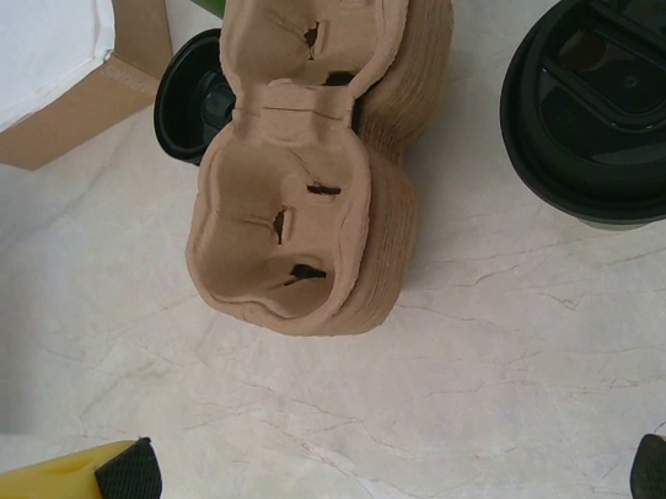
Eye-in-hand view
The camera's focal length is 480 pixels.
If a sheet were pulled sideways across the picture so it covered the black lid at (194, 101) before the brown pulp cup carrier, which side would it come from, left or right?
Answer: left
Is this statement false or true: the black lid is not to the left of the brown pulp cup carrier?
Answer: false
Compared with the brown pulp cup carrier, does the black lid have more room between it and the photo's bottom edge?
Answer: yes
